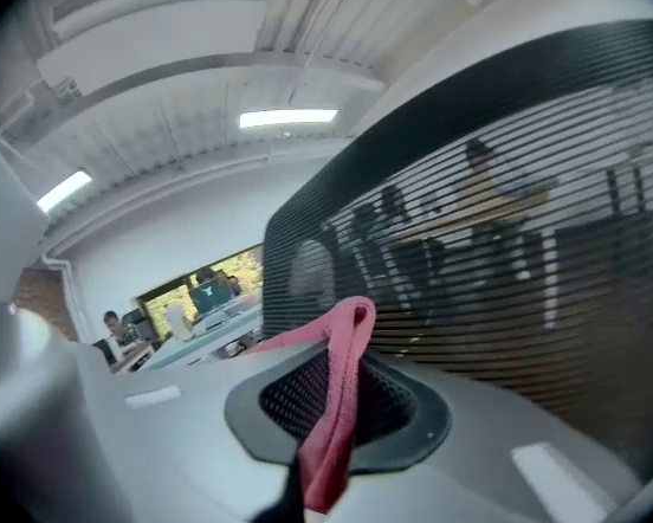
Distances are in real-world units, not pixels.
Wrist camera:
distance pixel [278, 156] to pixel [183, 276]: 2.35 m
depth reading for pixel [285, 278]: 0.17 m
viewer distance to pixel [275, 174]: 2.99 m
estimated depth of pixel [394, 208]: 0.10 m
